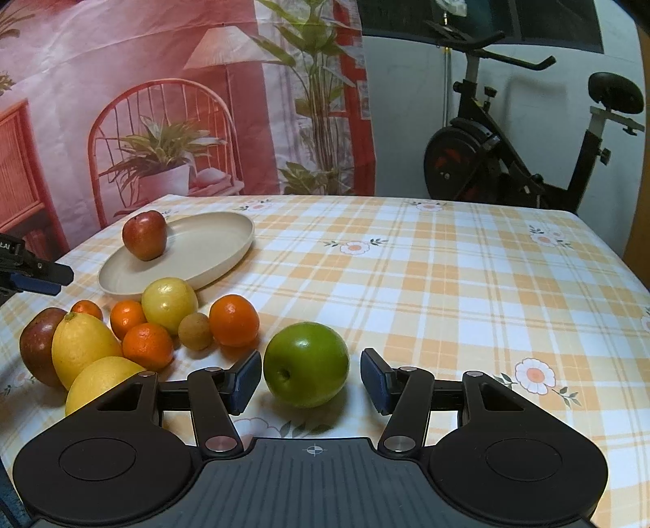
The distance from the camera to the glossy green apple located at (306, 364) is 12.3cm.
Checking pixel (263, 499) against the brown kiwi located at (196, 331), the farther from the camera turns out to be the brown kiwi located at (196, 331).
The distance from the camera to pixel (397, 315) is 21.8cm.
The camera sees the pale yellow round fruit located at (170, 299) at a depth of 21.0cm.
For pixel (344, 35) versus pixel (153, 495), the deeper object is pixel (344, 35).
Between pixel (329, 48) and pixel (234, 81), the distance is 34.2cm.
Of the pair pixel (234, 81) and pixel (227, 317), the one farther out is pixel (234, 81).
